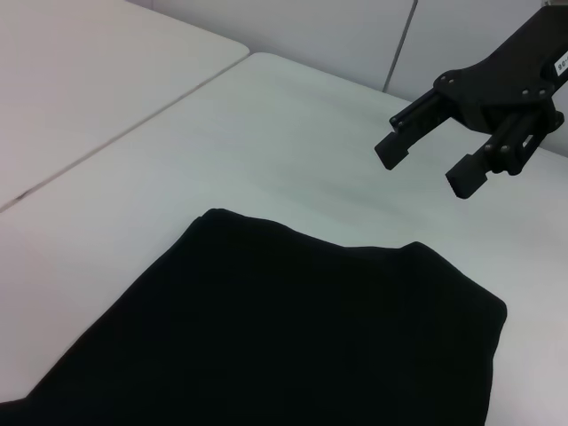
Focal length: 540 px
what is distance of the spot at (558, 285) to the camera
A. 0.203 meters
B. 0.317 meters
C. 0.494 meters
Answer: C.
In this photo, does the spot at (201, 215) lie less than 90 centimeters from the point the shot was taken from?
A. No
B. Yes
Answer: B.
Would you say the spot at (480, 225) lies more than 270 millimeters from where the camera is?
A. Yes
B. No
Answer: A.
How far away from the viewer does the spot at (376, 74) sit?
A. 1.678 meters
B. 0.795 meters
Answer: B.
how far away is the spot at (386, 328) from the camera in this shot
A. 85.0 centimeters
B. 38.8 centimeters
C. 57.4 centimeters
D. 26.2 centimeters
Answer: B.
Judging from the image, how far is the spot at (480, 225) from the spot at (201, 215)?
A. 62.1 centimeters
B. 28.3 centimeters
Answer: B.
